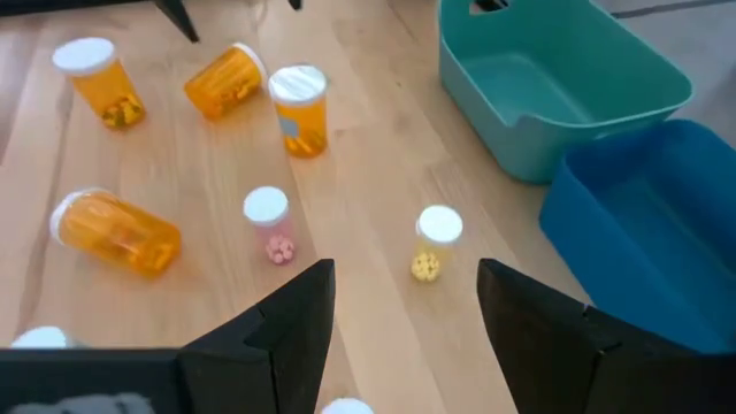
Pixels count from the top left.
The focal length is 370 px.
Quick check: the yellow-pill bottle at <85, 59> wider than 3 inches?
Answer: no
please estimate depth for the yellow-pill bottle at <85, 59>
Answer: About 11.7 inches from the camera.
